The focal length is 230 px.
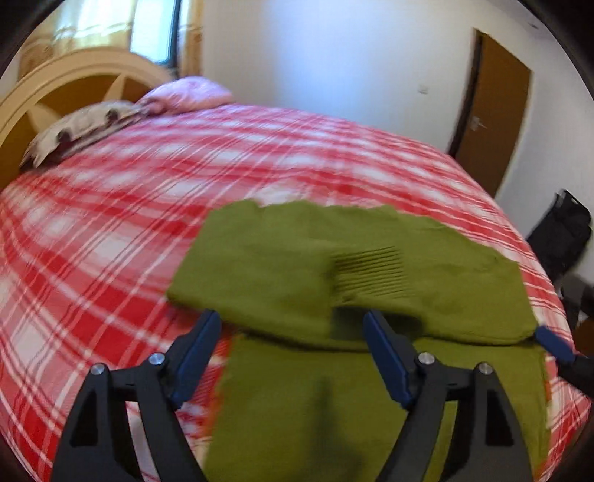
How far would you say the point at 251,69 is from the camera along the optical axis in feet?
5.144

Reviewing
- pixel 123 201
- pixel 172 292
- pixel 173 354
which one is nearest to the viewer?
pixel 173 354

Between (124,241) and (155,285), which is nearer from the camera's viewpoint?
(155,285)

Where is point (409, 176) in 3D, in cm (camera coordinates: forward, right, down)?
(51.1, 30.9, -20.3)

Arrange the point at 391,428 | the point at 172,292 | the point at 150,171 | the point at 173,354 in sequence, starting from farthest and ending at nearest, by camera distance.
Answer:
the point at 150,171, the point at 172,292, the point at 391,428, the point at 173,354

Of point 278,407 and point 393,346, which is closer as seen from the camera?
point 393,346

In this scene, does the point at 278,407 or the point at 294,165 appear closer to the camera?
the point at 278,407

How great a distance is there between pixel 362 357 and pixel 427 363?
0.306ft

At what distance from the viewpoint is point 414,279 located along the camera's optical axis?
21.8 cm

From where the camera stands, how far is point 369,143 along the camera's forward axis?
0.716 metres

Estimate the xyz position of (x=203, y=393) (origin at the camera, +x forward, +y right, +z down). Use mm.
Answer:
(126, -59, 95)

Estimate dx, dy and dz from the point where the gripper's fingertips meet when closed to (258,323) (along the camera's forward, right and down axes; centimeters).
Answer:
(3.1, -2.4, 1.6)

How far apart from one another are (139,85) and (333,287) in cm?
160.7

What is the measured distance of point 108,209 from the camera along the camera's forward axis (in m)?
0.268

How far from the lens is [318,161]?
0.464 metres

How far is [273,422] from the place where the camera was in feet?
0.384

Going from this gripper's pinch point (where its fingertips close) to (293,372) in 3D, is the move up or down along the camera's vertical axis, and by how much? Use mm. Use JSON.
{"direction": "down", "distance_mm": 48}

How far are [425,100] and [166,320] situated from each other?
242.4 cm

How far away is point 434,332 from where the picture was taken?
0.574ft

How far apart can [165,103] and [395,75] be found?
6.162 feet

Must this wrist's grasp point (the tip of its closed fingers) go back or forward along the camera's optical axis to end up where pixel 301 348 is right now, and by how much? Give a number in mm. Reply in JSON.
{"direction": "forward", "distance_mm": 28}

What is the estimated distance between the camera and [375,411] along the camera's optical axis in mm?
126

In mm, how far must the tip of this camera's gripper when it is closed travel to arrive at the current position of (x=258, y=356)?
49

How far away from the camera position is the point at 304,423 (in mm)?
118

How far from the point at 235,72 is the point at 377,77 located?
130.0cm

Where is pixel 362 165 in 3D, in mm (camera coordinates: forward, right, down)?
(492, 170, -210)

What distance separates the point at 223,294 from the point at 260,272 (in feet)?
0.120
